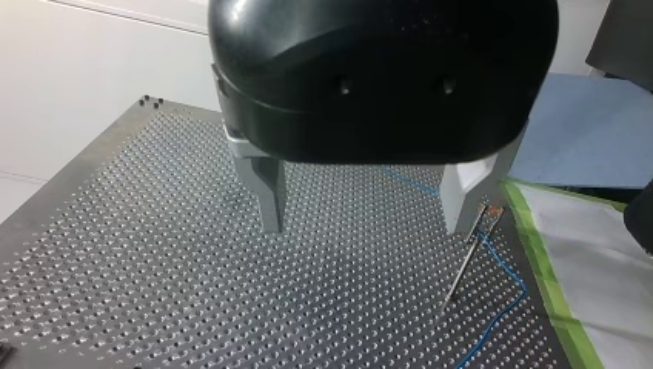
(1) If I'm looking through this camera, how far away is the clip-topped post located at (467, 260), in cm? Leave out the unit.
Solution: 65.8
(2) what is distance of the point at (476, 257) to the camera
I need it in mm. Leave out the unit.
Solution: 793
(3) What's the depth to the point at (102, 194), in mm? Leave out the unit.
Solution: 723
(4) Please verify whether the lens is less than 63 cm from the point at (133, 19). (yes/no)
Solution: No
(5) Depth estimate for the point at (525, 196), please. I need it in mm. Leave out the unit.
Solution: 1028
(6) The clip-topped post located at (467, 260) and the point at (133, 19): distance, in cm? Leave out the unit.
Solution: 129.4
